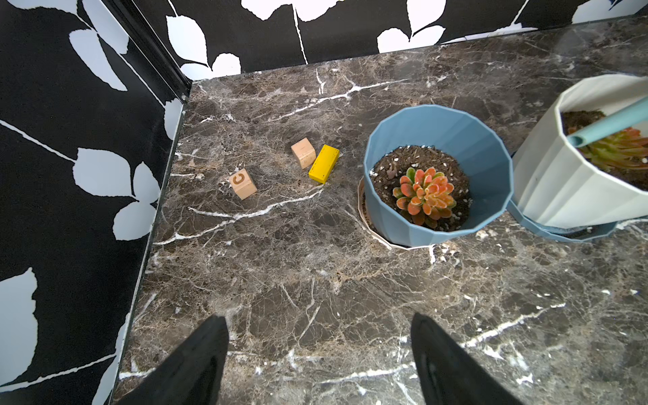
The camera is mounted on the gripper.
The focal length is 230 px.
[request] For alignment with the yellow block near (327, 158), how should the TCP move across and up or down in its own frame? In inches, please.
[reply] 1 to the right, 1 down
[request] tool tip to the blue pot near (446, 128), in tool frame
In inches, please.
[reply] 6 to the right, 1 up, 8 forward
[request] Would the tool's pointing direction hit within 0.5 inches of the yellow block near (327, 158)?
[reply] no
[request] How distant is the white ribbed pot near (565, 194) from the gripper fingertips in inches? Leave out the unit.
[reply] 12
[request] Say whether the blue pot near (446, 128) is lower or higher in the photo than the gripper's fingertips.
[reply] higher
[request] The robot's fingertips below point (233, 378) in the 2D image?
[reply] no
